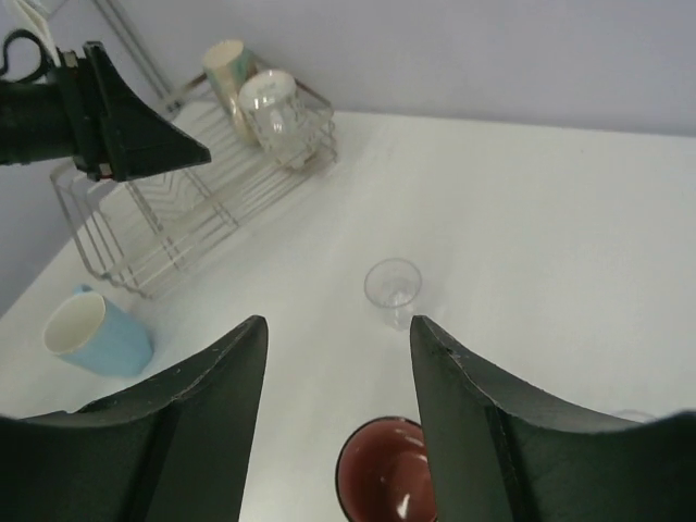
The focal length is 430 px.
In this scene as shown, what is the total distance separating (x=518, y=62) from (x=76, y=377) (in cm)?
75.1

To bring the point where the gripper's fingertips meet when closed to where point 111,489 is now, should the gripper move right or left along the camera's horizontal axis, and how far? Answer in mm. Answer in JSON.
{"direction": "left", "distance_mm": 27}

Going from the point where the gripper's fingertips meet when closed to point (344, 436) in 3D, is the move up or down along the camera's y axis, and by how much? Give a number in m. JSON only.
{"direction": "down", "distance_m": 0.163}

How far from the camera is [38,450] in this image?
0.04 m

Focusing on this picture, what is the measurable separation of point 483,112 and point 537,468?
694mm

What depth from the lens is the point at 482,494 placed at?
73 mm

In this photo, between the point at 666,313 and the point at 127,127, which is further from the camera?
the point at 666,313

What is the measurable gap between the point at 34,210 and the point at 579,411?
91.9 centimetres

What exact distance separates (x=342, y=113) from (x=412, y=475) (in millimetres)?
612

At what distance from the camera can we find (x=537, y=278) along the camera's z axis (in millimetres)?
496

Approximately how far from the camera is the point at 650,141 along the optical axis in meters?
0.56

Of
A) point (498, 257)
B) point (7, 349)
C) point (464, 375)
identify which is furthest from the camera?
point (7, 349)

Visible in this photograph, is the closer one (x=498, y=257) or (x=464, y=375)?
(x=464, y=375)

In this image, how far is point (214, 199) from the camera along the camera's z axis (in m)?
0.59

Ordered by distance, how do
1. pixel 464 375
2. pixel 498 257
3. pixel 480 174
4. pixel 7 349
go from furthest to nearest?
1. pixel 7 349
2. pixel 480 174
3. pixel 498 257
4. pixel 464 375

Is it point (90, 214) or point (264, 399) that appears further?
point (90, 214)

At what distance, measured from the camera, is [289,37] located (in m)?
0.70

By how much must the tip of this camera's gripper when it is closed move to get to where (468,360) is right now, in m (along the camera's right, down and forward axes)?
(0.032, 0.002, -0.049)

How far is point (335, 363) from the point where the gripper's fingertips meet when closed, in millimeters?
366

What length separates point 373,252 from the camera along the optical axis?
22.79 inches

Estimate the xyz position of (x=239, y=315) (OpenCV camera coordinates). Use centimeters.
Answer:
(-14.7, 7.0, 57.7)

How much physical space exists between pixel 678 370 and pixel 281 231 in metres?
0.51

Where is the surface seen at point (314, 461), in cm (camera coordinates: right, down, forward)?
(-3.5, 20.7, 44.5)

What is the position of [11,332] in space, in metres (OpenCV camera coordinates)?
(-0.540, 0.109, 0.675)

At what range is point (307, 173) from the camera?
2.308 ft

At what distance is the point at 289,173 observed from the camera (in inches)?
28.03

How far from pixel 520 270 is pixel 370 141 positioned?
33.7 centimetres
